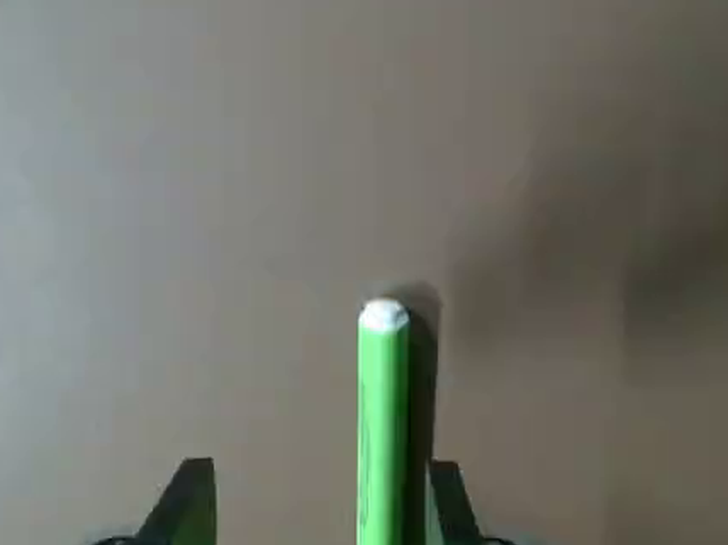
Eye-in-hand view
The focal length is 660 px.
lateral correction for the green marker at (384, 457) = right
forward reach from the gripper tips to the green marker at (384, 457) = 5.4 centimeters
